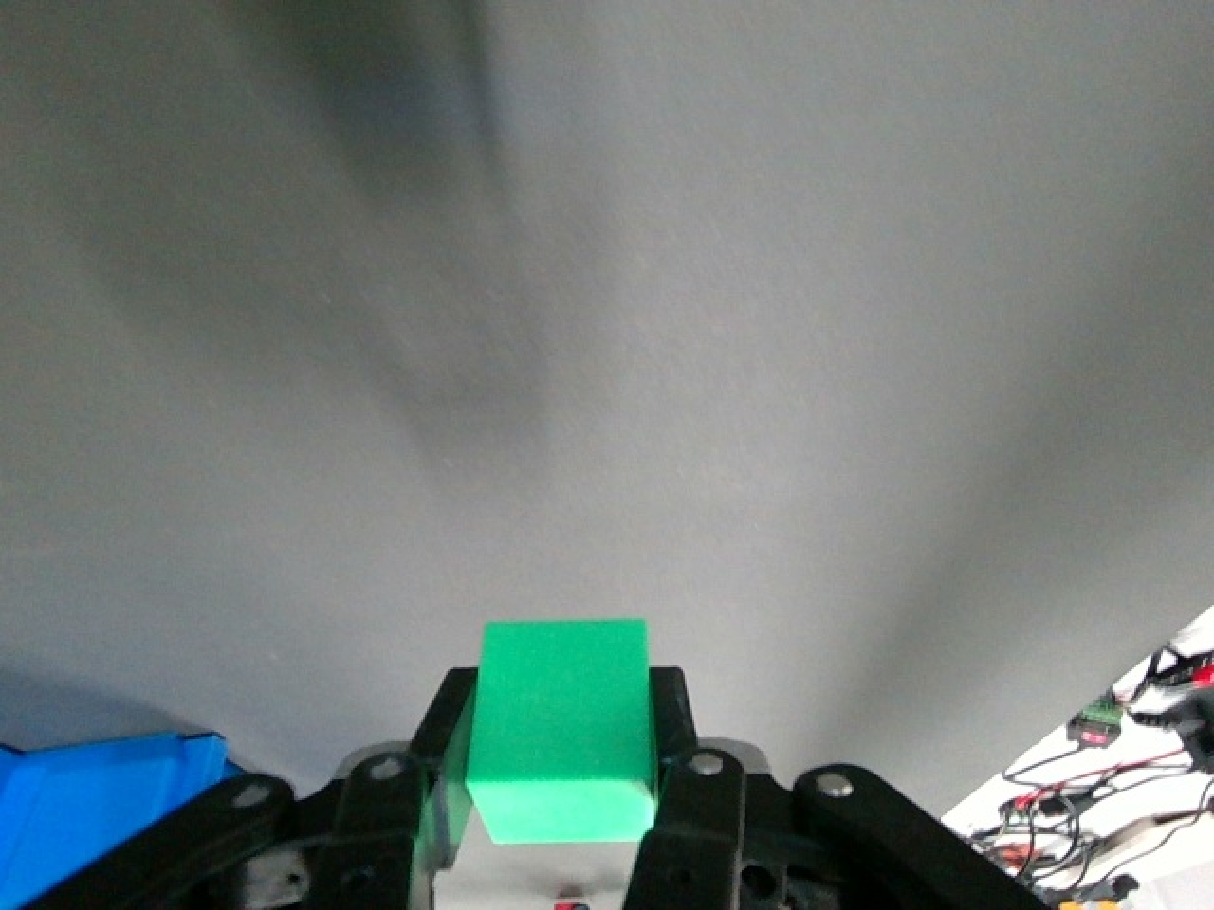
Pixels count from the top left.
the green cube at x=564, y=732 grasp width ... 3.5 cm.
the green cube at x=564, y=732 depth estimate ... 13.7 cm.
